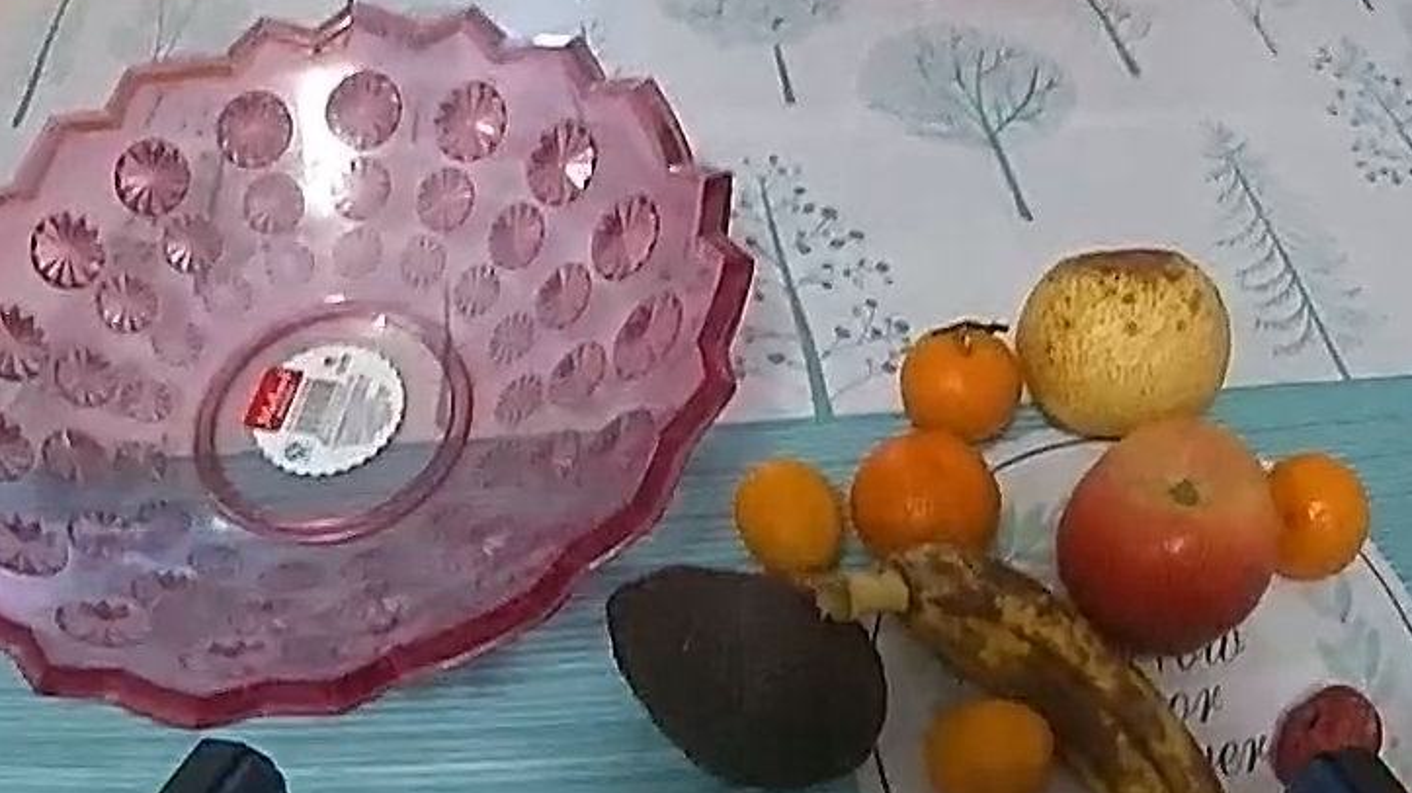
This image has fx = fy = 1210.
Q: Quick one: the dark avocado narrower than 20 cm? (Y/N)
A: Y
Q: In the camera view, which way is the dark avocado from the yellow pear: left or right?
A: left
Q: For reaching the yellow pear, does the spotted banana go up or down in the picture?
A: up
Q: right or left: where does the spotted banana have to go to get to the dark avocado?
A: left
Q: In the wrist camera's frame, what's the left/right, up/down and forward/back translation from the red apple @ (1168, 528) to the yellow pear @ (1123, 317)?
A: left: 0.1 cm, up: 6.3 cm and forward: 4.2 cm
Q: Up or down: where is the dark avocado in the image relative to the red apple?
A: down
